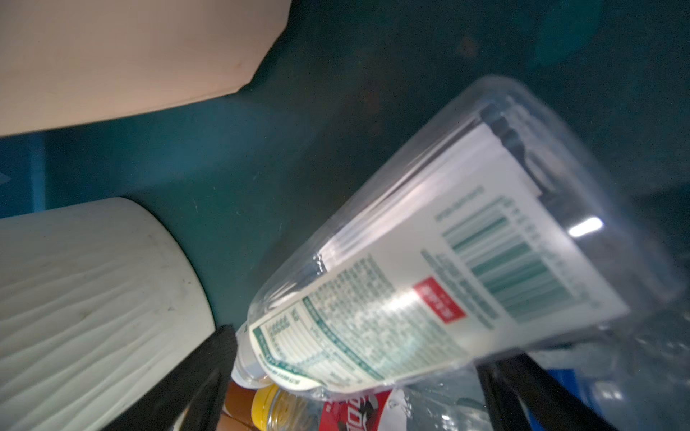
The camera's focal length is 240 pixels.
### How far away from the viewer does point (122,31) sit?
Looks like 2.5in.

### Give the depth of point (177,306) relative to the camera.
Roughly 8.2in from the viewpoint.

### What is the depth value of point (177,414)?
The depth is 2.8in.

### Could you tell me how far apart point (120,172) and point (177,414) really are?
It comes to 10.4in.

### delta depth point (120,172) vs point (340,135)?
by 4.8in

### Looking at this photo, is point (591,138) farther from the camera than point (349,15)?
no

